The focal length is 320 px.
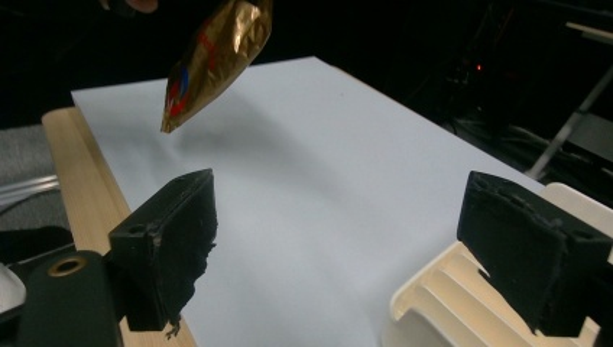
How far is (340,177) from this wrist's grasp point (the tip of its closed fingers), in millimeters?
307

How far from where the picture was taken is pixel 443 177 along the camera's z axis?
0.448 meters

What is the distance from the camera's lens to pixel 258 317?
10.20 inches

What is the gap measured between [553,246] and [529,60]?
82.83 inches

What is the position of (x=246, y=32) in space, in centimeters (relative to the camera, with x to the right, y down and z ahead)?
(-5.6, -13.2, 29.3)

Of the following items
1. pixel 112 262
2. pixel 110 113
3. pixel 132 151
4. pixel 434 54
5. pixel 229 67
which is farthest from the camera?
pixel 434 54

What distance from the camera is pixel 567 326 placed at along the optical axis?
0.065 meters

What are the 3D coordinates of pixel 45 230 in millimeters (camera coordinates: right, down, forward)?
(-351, 78, 420)

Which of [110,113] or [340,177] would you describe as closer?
[340,177]

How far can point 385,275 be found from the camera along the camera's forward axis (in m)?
0.307

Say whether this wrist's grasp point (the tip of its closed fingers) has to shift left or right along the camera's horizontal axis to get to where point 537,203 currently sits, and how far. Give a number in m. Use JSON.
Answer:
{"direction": "right", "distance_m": 0.045}

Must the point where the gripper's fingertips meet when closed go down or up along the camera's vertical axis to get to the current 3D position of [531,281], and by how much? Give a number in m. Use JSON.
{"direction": "down", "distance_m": 0.017}

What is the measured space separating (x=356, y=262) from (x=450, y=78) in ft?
5.535

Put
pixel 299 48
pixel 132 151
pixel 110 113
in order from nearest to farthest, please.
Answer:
pixel 132 151 → pixel 110 113 → pixel 299 48

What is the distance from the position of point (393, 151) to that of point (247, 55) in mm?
276

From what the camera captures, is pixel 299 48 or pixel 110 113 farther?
pixel 299 48

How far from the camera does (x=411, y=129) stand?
0.543 m

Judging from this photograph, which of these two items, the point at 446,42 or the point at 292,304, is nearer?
the point at 292,304

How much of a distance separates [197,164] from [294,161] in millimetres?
126

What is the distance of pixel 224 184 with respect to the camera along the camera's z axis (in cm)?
37.7

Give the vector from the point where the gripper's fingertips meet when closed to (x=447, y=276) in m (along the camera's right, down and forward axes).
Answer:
(0.103, 0.075, 0.134)

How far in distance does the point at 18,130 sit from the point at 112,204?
4.633 ft

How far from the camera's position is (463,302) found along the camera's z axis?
0.233 meters

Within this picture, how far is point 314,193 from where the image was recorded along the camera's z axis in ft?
1.264

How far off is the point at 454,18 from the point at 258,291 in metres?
1.583

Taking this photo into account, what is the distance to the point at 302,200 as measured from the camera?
37.4cm

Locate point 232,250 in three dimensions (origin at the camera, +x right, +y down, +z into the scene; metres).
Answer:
(-0.072, 0.076, 0.306)
